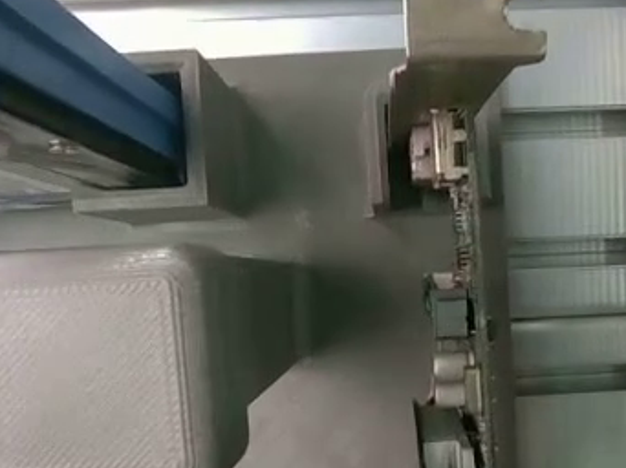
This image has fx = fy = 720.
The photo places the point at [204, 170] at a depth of 0.184m.
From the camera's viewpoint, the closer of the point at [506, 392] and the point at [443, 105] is the point at [443, 105].
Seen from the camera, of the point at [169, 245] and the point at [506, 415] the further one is the point at [506, 415].
